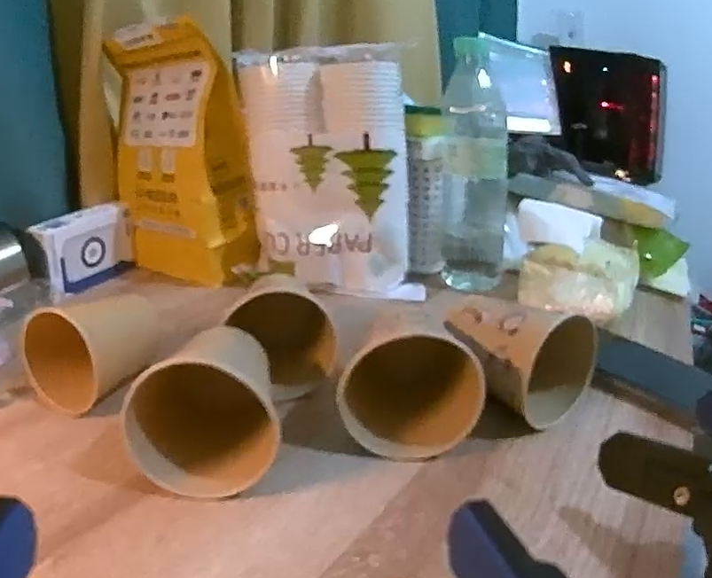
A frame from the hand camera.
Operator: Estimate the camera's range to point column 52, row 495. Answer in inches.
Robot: That's 8.8 inches.
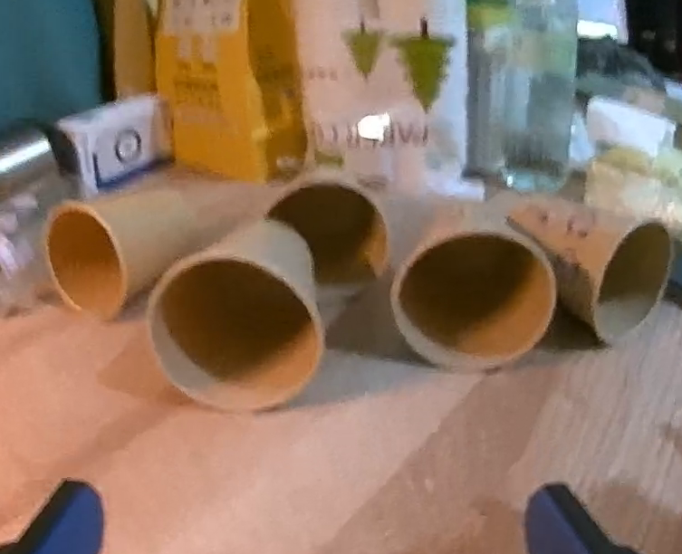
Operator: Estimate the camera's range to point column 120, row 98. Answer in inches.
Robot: That's 20.2 inches.
